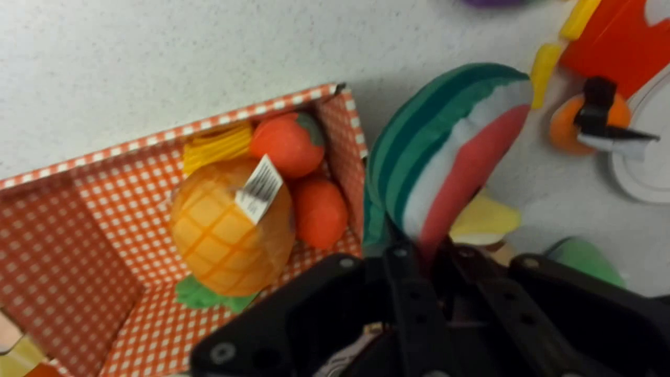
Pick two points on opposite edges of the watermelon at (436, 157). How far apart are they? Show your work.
Physical size ~ 4.3 cm
Endpoints: (388, 123), (479, 188)
Apparent size = sqrt((479 - 388)**2 + (188 - 123)**2) = 112 px
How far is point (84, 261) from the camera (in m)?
0.317
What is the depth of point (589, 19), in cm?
28.4
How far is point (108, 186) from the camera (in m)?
0.323
